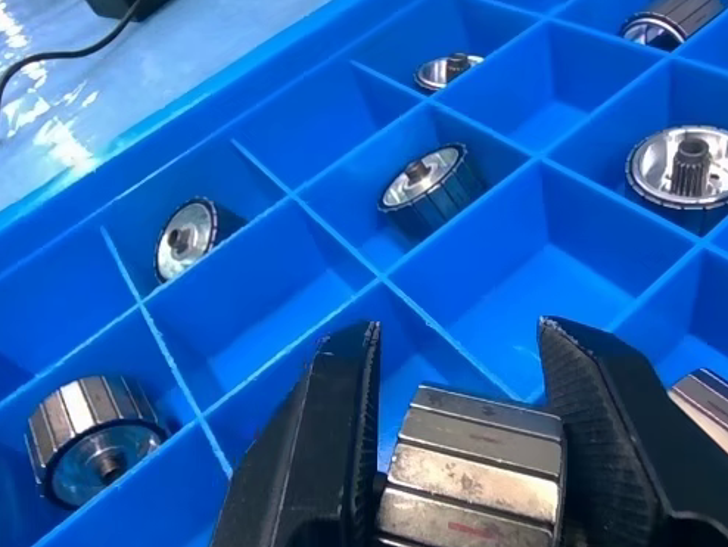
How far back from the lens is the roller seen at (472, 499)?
around 72 millimetres
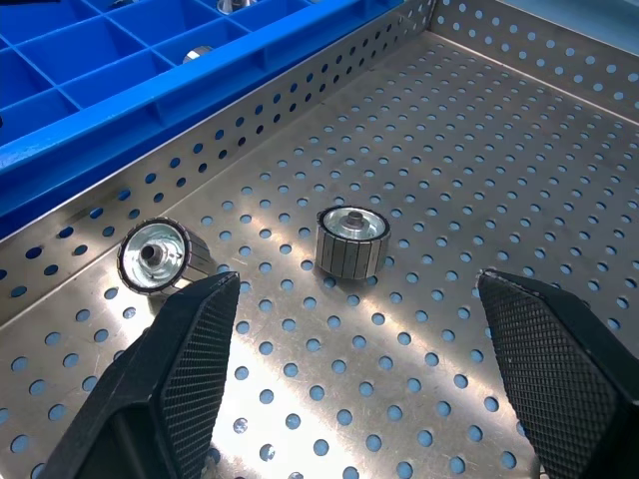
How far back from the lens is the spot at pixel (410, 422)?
around 173 millimetres
